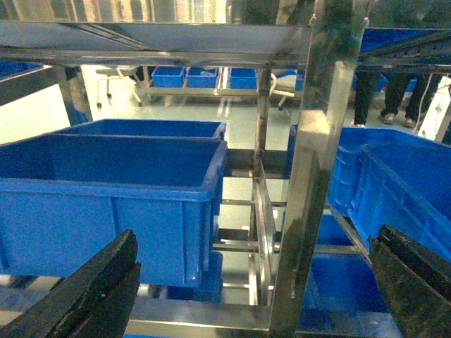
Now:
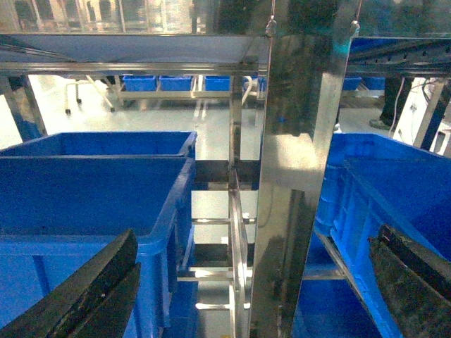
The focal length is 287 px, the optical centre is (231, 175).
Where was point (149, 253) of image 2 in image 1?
[199, 200]
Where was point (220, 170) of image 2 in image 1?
[245, 159]
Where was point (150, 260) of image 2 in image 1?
[199, 206]
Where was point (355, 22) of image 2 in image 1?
[366, 18]
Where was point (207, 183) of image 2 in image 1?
[232, 170]
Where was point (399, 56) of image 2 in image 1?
[414, 50]
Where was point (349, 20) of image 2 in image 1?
[363, 15]
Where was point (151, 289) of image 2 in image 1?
[198, 234]
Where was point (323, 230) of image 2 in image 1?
[341, 211]
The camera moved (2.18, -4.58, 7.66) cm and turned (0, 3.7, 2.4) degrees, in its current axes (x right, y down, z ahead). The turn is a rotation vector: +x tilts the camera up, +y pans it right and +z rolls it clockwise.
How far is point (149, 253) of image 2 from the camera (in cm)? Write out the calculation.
Match in image 1: (199, 200)
Lens distortion: small
Without the rotation = (199, 200) rotated by (0, -3.7, -2.4) degrees = (181, 202)
Disparity in y = 202 − 253 = -51 px
Pixels from centre = 202 − 175 = 27 px
Depth = (focal length × move down − pixels from centre × move ahead) ÷ disparity = (287 × (-4.58) − 27 × 7.66) ÷ (-51) = (-1314.46 − 206.82) ÷ (-51) = -1521.28 ÷ (-51) = 29.8 cm
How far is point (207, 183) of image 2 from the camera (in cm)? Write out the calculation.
Match in image 1: (232, 170)
Lens distortion: small
Without the rotation = (232, 170) rotated by (0, -3.7, -2.4) degrees = (213, 170)
Disparity in y = 170 − 183 = -13 px
Pixels from centre = 170 − 175 = -5 px
Depth = (focal length × move down − pixels from centre × move ahead) ÷ disparity = (287 × (-4.58) − (-5) × 7.66) ÷ (-13) = (-1314.46 − (-38.3)) ÷ (-13) = -1276.16 ÷ (-13) = 98.2 cm
